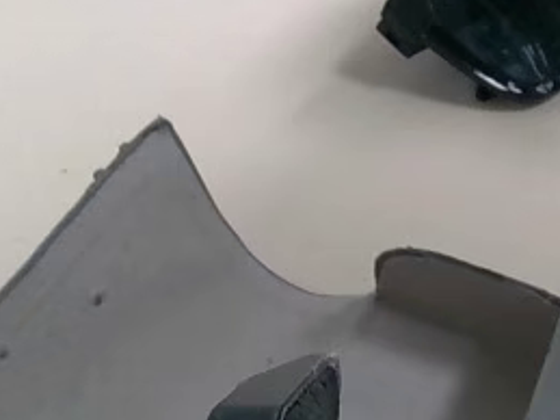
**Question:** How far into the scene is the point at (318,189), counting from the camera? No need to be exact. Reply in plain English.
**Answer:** The camera is 22 cm from the point at (318,189).

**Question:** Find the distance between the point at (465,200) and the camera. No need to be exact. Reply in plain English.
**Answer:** It's roughly 22 cm from the lens.

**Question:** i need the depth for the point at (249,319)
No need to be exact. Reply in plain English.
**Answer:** The point at (249,319) sits about 20 cm away.

